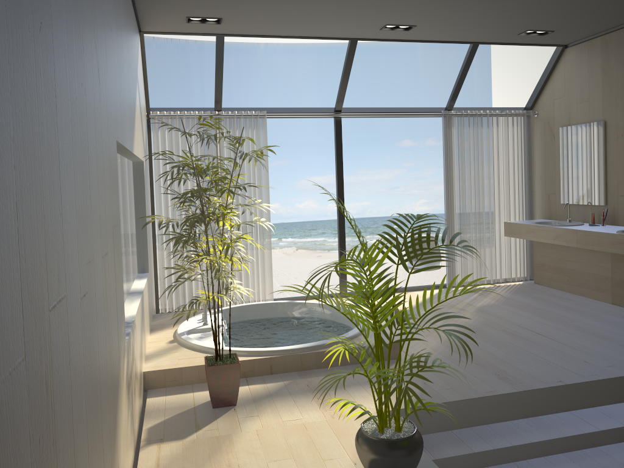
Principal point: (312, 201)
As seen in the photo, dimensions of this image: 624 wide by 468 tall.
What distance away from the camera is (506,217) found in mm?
6556

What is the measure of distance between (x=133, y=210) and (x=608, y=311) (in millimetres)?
4405

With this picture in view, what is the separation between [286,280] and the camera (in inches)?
649

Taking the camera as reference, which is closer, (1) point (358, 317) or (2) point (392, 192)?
(1) point (358, 317)

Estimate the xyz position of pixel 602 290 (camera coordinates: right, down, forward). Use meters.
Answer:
(2.96, 0.90, 5.50)

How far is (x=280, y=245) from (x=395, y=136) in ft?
15.9

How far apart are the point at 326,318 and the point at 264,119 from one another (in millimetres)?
2187

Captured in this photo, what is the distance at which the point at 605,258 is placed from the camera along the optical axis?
544cm

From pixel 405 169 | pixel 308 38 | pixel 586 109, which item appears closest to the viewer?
pixel 308 38

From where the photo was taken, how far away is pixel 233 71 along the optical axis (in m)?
16.0

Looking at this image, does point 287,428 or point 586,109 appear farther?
point 586,109

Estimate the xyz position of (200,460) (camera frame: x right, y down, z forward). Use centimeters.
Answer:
(-54, 126, 261)

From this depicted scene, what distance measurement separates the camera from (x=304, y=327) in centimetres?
486

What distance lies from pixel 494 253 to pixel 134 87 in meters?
4.57

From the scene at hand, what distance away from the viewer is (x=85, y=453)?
1416mm

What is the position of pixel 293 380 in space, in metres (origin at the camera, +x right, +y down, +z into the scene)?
(-0.12, 1.20, 3.63)

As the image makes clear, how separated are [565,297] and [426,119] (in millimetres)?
11350

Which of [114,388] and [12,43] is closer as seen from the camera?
[12,43]

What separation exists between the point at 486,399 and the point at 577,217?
3.48m

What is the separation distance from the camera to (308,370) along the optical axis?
3.81 metres

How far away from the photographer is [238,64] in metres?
16.0

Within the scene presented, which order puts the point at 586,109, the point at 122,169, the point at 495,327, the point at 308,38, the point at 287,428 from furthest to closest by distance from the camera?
1. the point at 586,109
2. the point at 308,38
3. the point at 495,327
4. the point at 122,169
5. the point at 287,428

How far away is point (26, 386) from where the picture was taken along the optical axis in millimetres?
920
